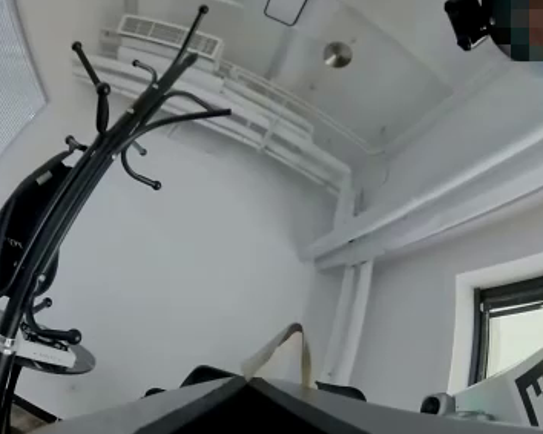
Could you estimate how far the spot at x=186, y=243 is from the camera? A rough figure will do. Answer in a sentence.
Answer: From the lens, the spot at x=186, y=243 is about 173 centimeters away.
Which lies at a shorter distance from the camera: the spot at x=388, y=388 or the spot at x=279, y=255? Answer in a sentence.
Answer: Weighing the spot at x=388, y=388 against the spot at x=279, y=255 for camera distance, the nearer is the spot at x=388, y=388.
How far apart, point to point, are the spot at x=279, y=255 and the spot at x=388, y=388? A rough figure will do. Answer in a sentence.
Answer: Measured in 3D, the distance from the spot at x=279, y=255 to the spot at x=388, y=388 is 130 centimeters.
Tell me the distance from the viewpoint to the spot at x=368, y=126. A rough figure will do. Answer in a sentence.
Answer: The distance between the camera and the spot at x=368, y=126 comes out to 217 centimeters.
Looking at this photo, what's the depth of the spot at x=224, y=141? A rough figure will do. Answer in a sentence.
Answer: The spot at x=224, y=141 appears at a camera distance of 231 centimeters.
What distance is the spot at x=117, y=310 from the camera at? A rough figure will do. Answer in a sentence.
Answer: The z-distance from the camera to the spot at x=117, y=310 is 132 centimeters.
Roughly how far is the spot at x=117, y=310 from the spot at x=368, y=126 in the actual scene? A rough figure will do. Answer in a sentence.
Answer: The 3D distance between the spot at x=117, y=310 and the spot at x=368, y=126 comes to 266 centimeters.
